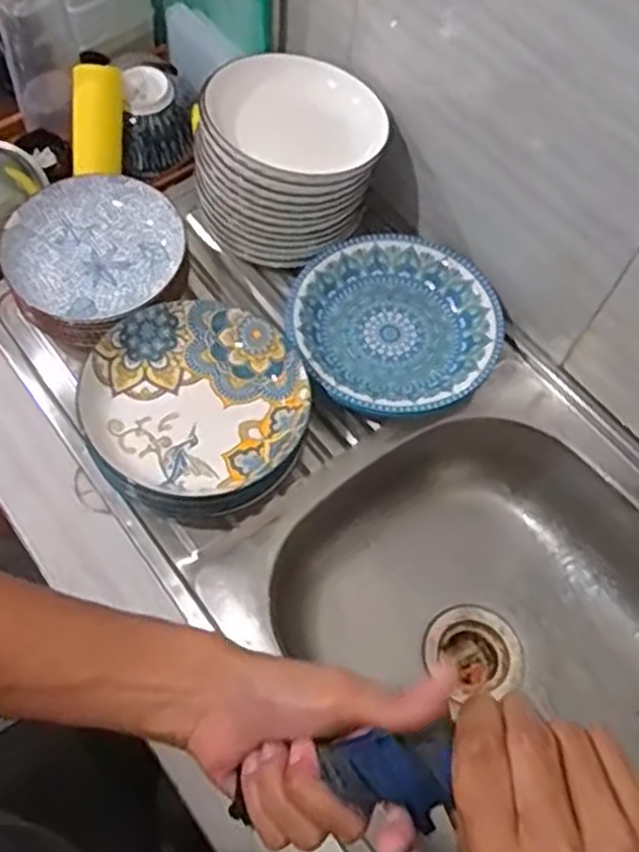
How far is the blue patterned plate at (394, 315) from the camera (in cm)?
87.3
